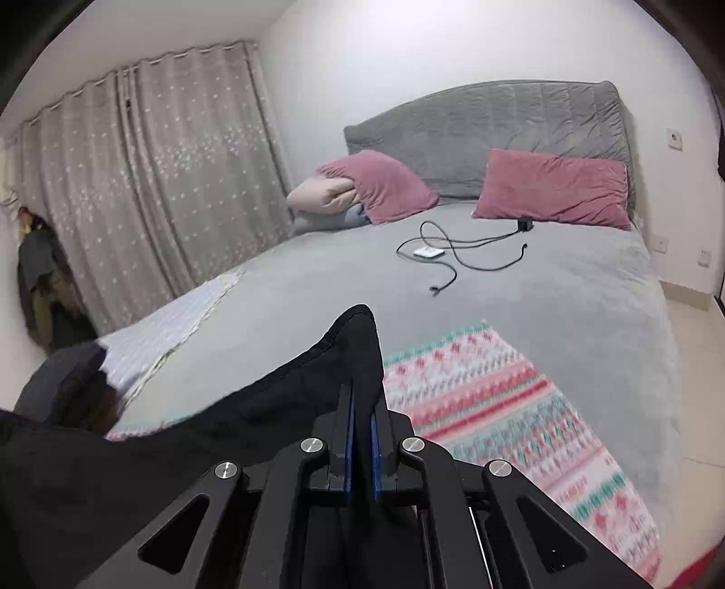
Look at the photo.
camera to the point at (431,143) distance pls
In meters, please.
=> ~1.29 metres
How far from the camera would you say the grey headboard located at (490,123) is (meters)?
=> ~1.02 metres
the depth at the point at (412,193) (meters)?
=> ~1.29 metres
